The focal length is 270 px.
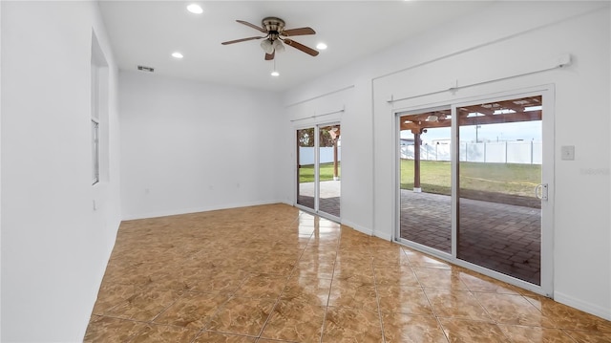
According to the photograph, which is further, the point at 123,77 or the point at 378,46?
the point at 123,77

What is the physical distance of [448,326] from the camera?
2.25 meters

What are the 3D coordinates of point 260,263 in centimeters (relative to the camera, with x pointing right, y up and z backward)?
(-59, -120, -354)

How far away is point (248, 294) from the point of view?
276 cm

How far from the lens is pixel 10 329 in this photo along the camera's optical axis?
102cm

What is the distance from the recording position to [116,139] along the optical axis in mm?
4980

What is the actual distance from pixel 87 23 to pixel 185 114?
3917 millimetres

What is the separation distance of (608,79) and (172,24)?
4670 mm

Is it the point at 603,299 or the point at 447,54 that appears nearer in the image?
the point at 603,299

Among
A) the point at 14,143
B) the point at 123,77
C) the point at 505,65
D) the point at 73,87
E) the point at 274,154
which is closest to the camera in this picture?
the point at 14,143

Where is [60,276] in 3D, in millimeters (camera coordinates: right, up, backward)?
(-1436, -616, -1585)

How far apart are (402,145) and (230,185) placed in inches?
175

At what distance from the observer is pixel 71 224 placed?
1.81 metres

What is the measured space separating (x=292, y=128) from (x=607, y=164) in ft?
18.5

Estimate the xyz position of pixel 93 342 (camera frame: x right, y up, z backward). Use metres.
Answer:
(-1.62, -1.30, -2.06)

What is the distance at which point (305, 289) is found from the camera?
2852 mm

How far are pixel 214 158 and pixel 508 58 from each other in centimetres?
592

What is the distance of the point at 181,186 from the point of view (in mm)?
6320

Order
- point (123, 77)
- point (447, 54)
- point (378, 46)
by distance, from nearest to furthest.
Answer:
point (447, 54), point (378, 46), point (123, 77)

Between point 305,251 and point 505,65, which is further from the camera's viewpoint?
point 305,251

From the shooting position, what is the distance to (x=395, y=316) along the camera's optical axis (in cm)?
238

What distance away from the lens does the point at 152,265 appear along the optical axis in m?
3.48

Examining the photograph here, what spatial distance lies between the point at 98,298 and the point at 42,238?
1.79 m
